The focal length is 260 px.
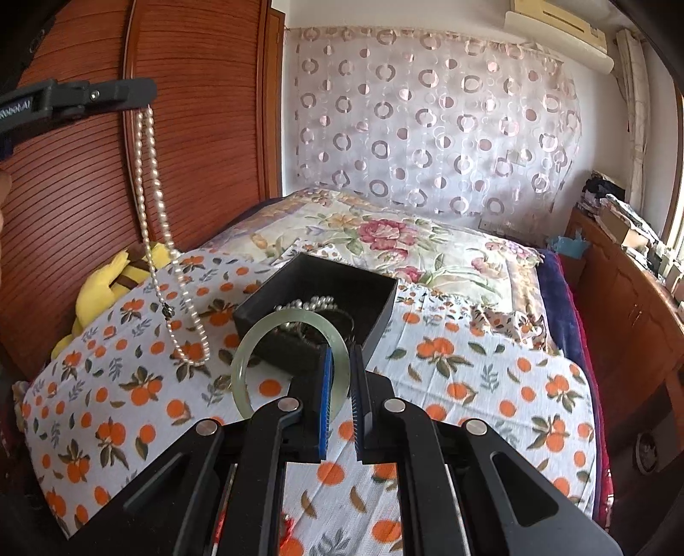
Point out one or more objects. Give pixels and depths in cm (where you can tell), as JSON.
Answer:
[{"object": "bed", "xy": [470, 385], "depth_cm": 23.6}, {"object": "yellow plush toy", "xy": [107, 282]}, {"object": "orange-print cloth", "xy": [128, 385], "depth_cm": 21.0}, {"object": "open black box", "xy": [376, 294], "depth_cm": 29.5}, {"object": "wooden wardrobe", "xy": [205, 149], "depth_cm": 86.8}, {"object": "pale green bangle", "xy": [252, 350]}]

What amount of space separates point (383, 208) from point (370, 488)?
1342 mm

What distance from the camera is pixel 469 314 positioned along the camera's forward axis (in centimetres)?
70.6

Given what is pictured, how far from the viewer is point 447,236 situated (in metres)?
1.131

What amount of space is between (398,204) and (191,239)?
1589 mm

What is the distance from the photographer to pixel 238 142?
3.354ft

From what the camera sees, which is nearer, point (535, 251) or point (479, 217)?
point (535, 251)

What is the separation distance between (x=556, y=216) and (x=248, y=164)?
213.2 centimetres

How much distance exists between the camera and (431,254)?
1000mm

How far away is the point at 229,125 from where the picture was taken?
3.036 ft

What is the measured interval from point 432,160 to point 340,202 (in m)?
0.927

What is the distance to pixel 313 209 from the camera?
1238 millimetres

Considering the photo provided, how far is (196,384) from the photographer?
22.7 cm

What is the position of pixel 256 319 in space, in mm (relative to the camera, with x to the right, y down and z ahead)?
(-89, 33, 269)

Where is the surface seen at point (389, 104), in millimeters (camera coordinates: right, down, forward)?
(363, -1365, 1580)

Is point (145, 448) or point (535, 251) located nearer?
point (145, 448)

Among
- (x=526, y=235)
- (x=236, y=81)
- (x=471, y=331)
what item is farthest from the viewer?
(x=526, y=235)

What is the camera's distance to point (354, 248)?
1017 mm
